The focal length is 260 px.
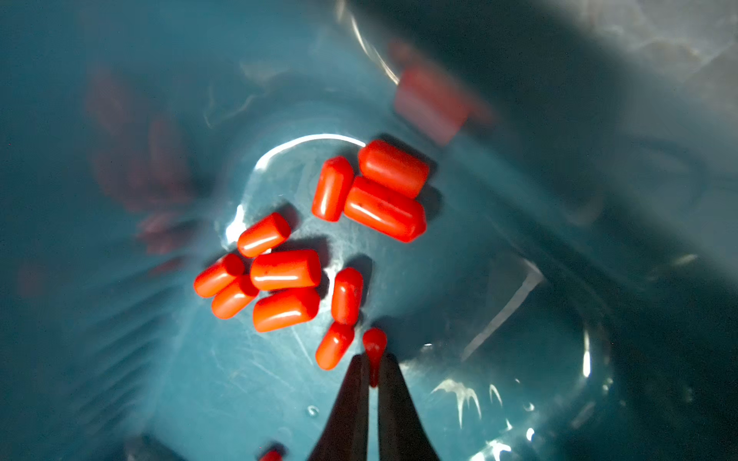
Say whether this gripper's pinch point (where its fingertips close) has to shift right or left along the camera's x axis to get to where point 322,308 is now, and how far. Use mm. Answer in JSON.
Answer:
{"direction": "left", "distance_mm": 18}

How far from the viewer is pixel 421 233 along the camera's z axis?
0.081m

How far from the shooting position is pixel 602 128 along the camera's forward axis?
0.220 feet

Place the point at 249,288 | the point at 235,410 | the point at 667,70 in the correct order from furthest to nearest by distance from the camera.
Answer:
the point at 235,410, the point at 249,288, the point at 667,70

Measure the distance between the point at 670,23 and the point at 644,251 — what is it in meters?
0.053

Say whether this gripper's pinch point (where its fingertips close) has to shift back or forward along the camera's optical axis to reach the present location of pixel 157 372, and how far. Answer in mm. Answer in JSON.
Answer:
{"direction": "forward", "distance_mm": 22}

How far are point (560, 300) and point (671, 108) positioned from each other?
54 millimetres

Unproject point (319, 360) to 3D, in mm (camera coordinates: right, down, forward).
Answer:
(-18, 46, 94)

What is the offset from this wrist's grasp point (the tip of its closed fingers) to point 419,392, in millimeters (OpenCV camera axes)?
(19, 9, 5)

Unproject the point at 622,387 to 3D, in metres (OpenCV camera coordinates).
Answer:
(0.080, 0.048, 0.082)

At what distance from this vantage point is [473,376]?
94mm

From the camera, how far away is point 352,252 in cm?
8.7

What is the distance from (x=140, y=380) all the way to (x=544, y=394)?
0.166 m

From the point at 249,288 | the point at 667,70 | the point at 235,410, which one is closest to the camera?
the point at 667,70

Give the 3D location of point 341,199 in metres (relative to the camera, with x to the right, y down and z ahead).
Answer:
(-0.008, -0.007, 0.076)

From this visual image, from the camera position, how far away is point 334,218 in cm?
7.8

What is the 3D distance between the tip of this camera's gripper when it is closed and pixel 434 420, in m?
0.034

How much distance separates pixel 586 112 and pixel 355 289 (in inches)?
3.09

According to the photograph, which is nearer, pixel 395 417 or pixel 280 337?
pixel 395 417

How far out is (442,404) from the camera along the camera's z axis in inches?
3.92

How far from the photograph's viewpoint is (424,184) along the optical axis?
0.077m

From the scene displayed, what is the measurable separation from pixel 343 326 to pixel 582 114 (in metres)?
0.091

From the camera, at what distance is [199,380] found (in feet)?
0.385

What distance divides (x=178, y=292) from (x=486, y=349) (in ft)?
0.375

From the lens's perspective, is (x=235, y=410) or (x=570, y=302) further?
(x=235, y=410)

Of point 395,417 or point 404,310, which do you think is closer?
point 395,417

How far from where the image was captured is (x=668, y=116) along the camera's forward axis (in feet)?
0.213
